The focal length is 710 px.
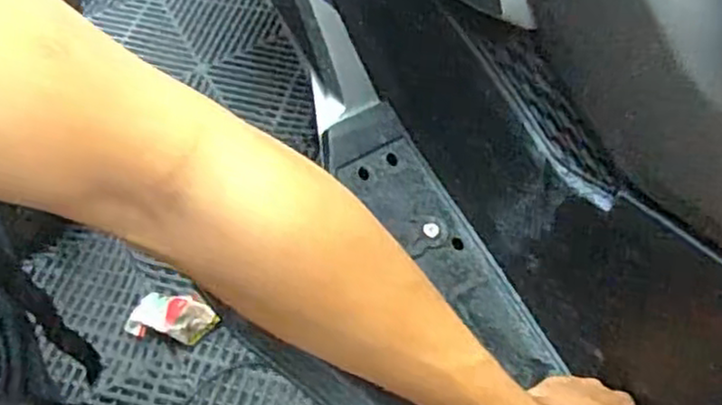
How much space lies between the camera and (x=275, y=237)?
0.281 m

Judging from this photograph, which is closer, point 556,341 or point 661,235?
point 661,235

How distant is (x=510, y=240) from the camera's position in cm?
50.4

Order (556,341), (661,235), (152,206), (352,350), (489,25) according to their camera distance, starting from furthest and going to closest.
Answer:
(556,341) → (489,25) → (661,235) → (352,350) → (152,206)

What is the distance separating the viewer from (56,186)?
0.811 ft

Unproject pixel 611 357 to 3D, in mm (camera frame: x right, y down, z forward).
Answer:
(160, 99, 455)

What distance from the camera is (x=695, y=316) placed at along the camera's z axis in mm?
385

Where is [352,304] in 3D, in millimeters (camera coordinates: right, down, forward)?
(-4, 43, 301)

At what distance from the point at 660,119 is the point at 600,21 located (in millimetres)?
61

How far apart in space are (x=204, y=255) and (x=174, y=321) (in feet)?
1.750

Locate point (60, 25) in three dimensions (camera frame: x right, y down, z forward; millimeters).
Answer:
(-98, -58, 232)

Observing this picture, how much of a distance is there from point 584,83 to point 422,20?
0.427 feet

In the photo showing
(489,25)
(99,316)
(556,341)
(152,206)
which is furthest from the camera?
(99,316)

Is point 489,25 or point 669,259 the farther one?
point 489,25

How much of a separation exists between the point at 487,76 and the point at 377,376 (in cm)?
21.3

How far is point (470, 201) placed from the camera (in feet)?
1.755

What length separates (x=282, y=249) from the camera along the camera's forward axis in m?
0.284

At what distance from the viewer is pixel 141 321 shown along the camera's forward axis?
0.787 meters

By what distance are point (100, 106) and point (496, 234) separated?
0.340 meters

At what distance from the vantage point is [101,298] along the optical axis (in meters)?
0.864

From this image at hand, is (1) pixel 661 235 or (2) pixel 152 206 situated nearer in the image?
(2) pixel 152 206

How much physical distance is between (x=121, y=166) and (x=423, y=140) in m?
0.329

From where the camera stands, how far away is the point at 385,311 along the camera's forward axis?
306mm
